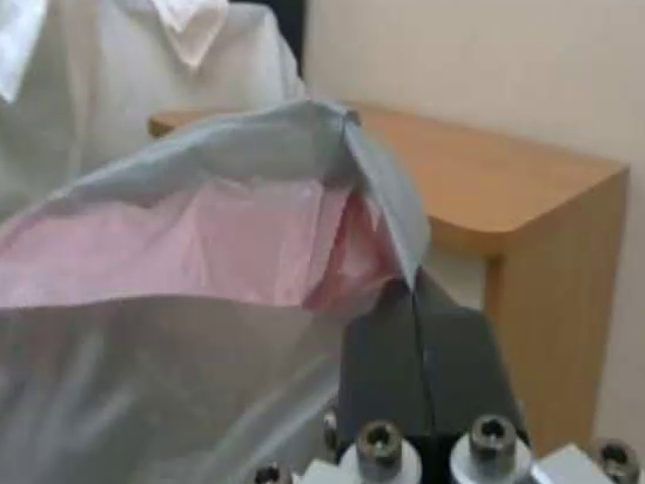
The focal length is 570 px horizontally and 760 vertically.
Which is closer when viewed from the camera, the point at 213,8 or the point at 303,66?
the point at 213,8

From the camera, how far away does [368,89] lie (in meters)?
0.807

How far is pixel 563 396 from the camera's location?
21.01 inches

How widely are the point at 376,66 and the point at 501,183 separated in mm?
369

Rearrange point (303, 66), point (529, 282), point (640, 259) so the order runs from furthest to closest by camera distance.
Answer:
point (303, 66)
point (640, 259)
point (529, 282)

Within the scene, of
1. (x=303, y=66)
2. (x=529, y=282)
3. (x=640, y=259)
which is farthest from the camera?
(x=303, y=66)

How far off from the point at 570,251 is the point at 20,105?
1.408 ft

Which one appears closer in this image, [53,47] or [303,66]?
[53,47]

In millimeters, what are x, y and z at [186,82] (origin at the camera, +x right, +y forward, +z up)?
(-160, 695, 142)

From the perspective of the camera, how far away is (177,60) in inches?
26.87

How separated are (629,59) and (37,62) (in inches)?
21.71

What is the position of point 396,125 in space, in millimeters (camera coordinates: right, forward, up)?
(89, 674, 103)

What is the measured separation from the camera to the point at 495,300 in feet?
1.213

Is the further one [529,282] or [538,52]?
[538,52]

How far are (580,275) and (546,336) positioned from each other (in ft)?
0.259

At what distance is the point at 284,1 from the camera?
844mm

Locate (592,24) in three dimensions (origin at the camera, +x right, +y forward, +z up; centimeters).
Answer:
(29.5, 60.1, 17.8)

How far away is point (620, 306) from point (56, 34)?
58.3cm

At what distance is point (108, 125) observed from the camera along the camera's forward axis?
61.6cm

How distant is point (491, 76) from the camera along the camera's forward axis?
685 mm

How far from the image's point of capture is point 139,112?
2.130 feet

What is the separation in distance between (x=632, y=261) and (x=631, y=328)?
0.190 feet

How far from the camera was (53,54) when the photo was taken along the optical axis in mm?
419
